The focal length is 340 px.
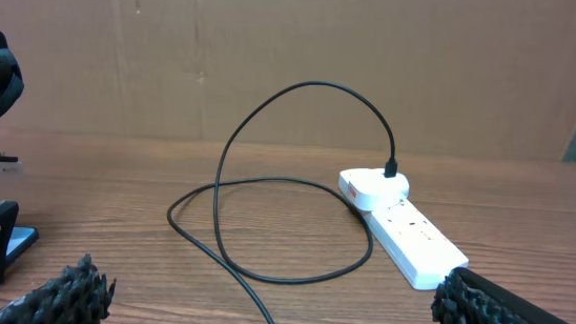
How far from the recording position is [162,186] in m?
0.48

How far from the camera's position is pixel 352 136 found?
622 millimetres

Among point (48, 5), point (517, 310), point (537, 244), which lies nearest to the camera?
point (517, 310)

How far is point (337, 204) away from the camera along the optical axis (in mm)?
459

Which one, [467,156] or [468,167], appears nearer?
[468,167]

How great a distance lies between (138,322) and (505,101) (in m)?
0.62

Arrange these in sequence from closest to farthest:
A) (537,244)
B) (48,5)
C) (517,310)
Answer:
(517,310) < (537,244) < (48,5)

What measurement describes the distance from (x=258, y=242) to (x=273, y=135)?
11.12 inches

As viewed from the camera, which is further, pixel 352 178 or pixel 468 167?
pixel 468 167

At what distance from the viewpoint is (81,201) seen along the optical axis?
1.442 feet

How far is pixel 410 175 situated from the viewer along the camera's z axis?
544mm

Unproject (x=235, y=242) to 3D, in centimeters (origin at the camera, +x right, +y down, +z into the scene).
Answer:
(-5.8, 9.0, 38.2)

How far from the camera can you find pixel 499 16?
525mm

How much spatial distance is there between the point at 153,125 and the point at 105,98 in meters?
0.10

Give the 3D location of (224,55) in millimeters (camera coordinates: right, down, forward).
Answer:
(-108, -181, 573)

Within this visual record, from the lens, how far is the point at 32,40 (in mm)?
578

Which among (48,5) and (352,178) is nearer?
(352,178)

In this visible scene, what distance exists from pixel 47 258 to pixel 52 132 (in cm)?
39.0

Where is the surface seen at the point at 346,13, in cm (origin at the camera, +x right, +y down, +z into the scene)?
(9.2, -23.4, 53.5)

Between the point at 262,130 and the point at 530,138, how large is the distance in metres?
0.48

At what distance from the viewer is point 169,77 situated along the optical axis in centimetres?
59.4

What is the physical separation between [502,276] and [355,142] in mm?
329

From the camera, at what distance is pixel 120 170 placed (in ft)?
1.70
